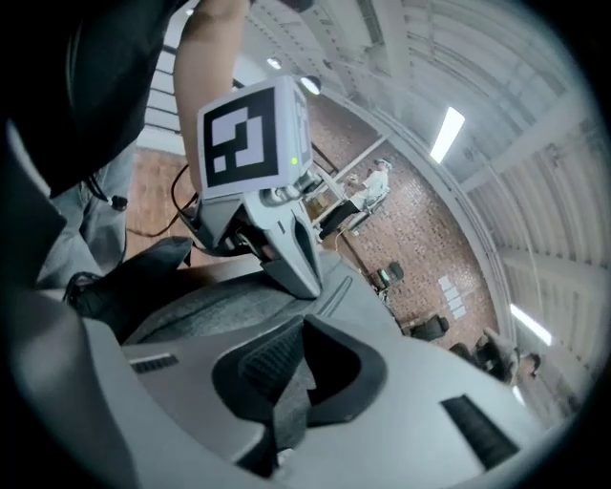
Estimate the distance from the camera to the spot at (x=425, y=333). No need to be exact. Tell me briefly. About 7 ft.
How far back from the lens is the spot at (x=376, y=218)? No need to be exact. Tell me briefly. Maybe 10 ft.
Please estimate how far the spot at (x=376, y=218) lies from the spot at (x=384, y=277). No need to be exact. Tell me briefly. approx 4 ft
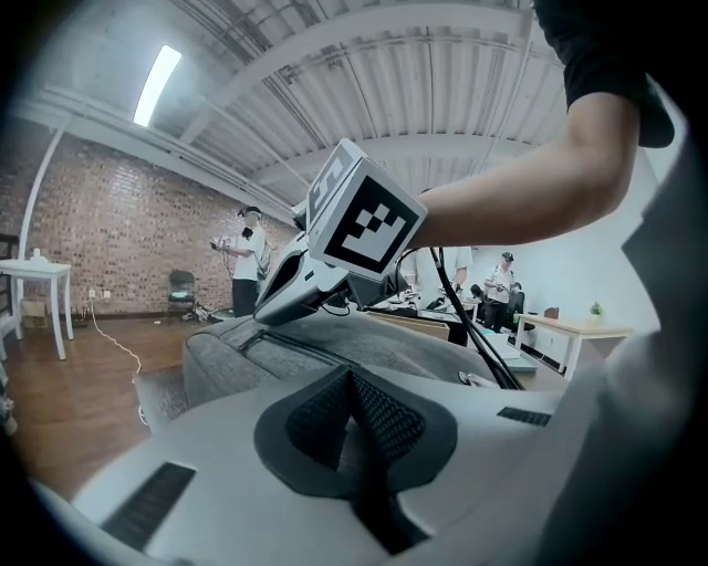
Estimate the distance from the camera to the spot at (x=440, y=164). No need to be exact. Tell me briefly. About 8 ft.
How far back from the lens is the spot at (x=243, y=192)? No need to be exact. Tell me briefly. Maybe 10 ft.
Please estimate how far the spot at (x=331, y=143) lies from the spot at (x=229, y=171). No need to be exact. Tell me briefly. approx 6 ft
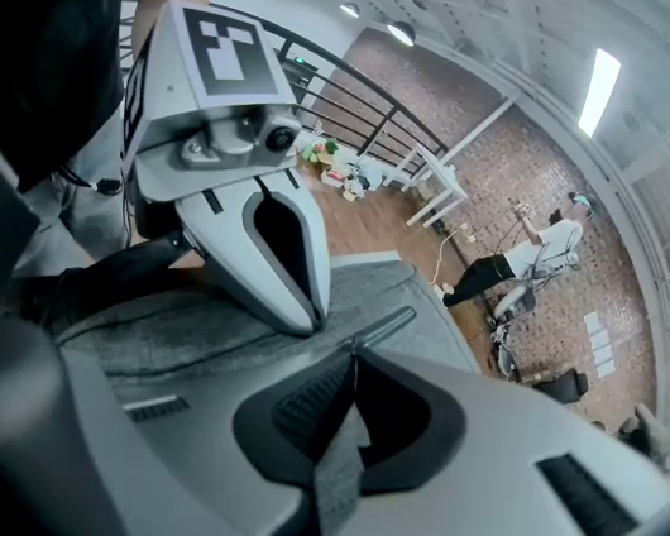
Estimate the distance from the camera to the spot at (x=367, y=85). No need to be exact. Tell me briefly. About 5 ft.
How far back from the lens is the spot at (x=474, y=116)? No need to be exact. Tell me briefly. Maybe 7 ft.
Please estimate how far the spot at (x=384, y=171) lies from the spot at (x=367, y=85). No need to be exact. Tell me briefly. approx 4 ft
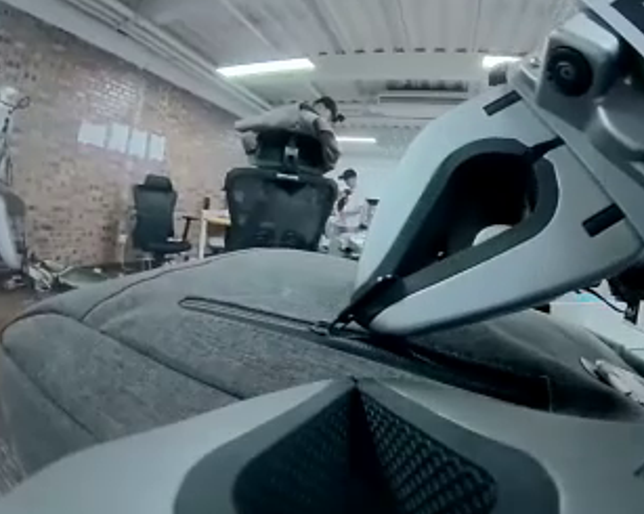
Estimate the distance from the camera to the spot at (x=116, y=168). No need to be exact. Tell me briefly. About 10 ft.
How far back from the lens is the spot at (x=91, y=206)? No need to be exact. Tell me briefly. Maybe 10 ft.
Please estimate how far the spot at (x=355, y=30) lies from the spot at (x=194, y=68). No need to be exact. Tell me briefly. approx 7 ft
